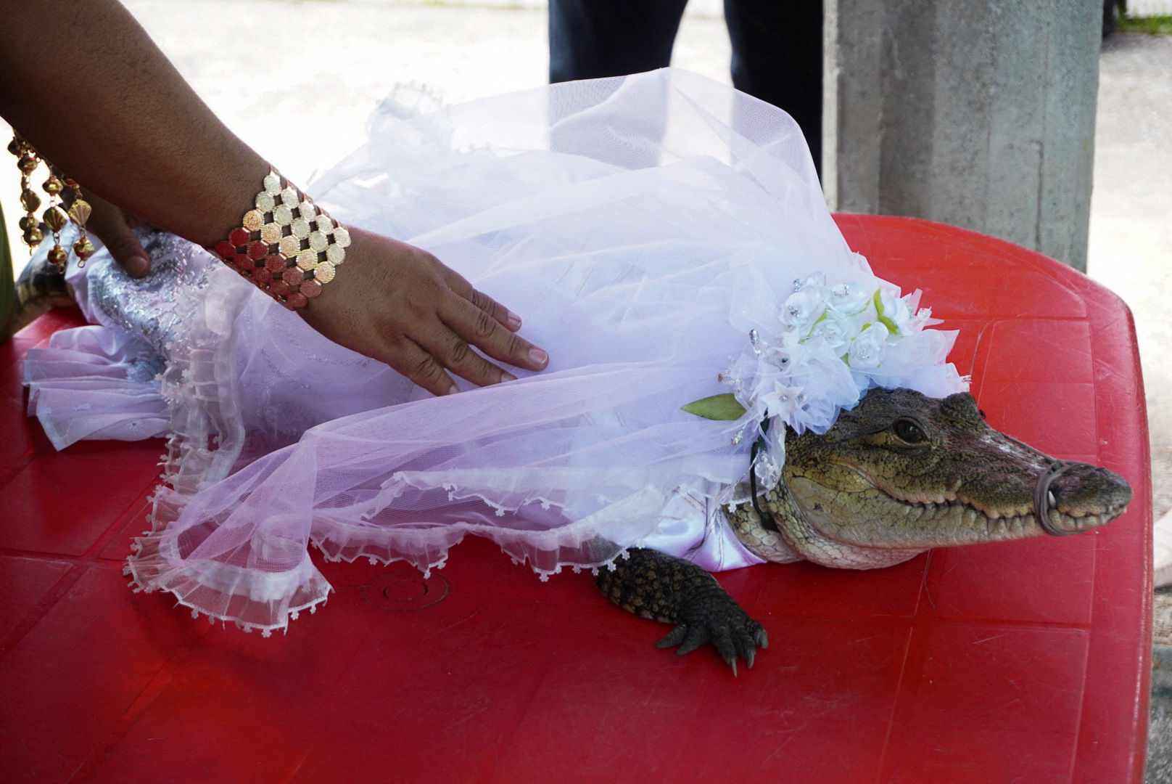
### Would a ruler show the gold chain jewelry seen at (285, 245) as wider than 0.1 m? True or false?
False

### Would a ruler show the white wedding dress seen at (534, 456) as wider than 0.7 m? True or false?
False

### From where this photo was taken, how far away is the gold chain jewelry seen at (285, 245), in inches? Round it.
Roughly 43 in

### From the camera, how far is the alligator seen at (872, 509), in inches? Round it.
Roughly 44 in

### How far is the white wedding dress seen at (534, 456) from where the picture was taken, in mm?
Roughly 1163 mm

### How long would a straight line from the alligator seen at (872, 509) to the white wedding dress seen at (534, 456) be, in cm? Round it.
Roughly 24 cm

